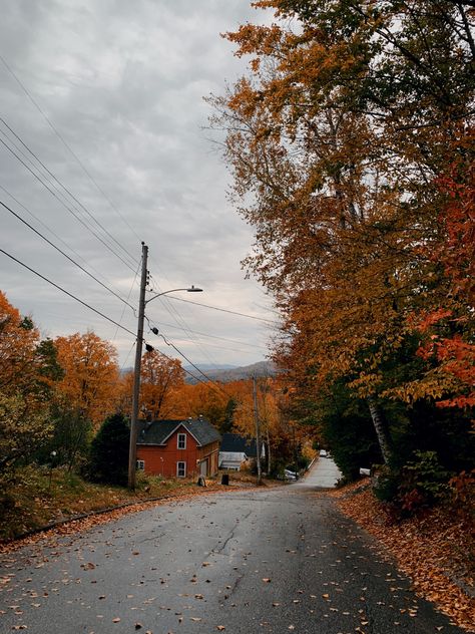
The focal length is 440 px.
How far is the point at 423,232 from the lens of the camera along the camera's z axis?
773 cm

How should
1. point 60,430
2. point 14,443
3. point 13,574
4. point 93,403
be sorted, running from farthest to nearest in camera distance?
point 93,403 > point 60,430 > point 14,443 > point 13,574

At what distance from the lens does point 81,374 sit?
41.0 meters

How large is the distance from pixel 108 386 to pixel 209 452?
51.0 feet

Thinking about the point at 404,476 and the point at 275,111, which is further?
the point at 404,476

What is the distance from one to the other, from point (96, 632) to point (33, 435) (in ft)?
23.1

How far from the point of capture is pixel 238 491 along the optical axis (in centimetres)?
2620

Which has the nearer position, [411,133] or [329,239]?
[411,133]

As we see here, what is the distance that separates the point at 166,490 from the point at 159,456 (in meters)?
26.6

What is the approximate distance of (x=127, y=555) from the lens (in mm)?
7828

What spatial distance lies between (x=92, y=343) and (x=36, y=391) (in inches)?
497

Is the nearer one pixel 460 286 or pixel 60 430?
pixel 460 286

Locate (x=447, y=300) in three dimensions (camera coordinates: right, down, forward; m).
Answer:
(3.49, -0.28, 7.38)

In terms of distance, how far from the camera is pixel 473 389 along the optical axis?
17.8ft

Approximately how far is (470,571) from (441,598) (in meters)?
0.88

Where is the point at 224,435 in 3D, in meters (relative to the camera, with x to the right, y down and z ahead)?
(-2.08, 19.70, 73.56)

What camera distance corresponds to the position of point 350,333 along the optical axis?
355 inches

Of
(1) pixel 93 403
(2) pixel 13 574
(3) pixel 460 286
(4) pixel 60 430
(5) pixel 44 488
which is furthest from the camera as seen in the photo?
(1) pixel 93 403

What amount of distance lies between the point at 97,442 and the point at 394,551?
13.7 m

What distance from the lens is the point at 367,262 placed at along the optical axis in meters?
9.30

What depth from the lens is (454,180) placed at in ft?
20.5

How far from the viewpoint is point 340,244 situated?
10.3m

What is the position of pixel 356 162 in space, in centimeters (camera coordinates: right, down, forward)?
(226, -295, 845)
